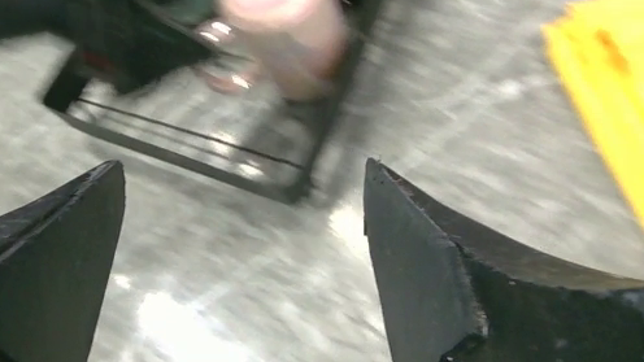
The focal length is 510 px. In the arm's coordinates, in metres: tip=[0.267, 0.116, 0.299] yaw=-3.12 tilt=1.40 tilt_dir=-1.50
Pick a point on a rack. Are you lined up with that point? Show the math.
Rack: at (256, 142)
Spot straight below the gripper: (378, 313)
Offset right in the picture ≈ -0.096 m
Offset up in the picture ≈ 0.156 m
Picture right, in the arm's axes = (cos(yaw), sin(yaw)) = (cos(-3.12), sin(-3.12)) = (-1.000, -0.022)
Picture up, in the arm's axes = (-sin(yaw), cos(yaw)) = (0.022, -1.000)
Move = offset right × picture right + offset up × picture up = -0.096 × (-1.000, -0.022) + 0.156 × (0.022, -1.000) = (0.099, -0.154) m
New position = tip + move = (0.267, 0.116) + (0.099, -0.154) = (0.366, -0.038) m
Length of the move = √(0.099² + (-0.154)²) = 0.183 m
Lined up (within 0.02 m)? 0.183 ≥ 0.02, so no
